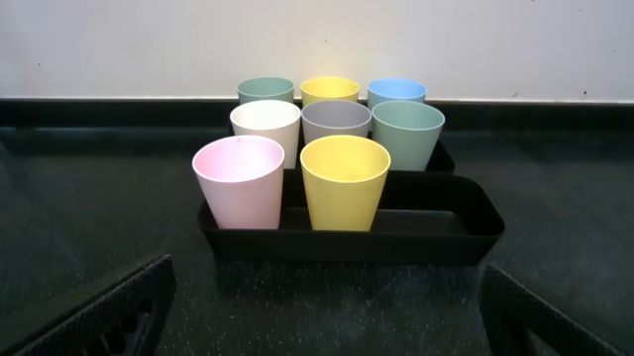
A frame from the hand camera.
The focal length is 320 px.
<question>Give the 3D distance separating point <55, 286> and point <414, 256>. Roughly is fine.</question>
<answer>That's roughly 310 mm.</answer>
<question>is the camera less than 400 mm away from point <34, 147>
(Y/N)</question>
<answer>N</answer>
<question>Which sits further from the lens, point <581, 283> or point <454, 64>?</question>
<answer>I'd go with point <454, 64>.</answer>
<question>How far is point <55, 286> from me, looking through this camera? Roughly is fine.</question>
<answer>That's 275 mm.</answer>
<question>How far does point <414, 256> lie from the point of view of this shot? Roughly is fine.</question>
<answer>About 273 mm.</answer>
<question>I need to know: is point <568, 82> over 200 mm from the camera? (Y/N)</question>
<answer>Y</answer>
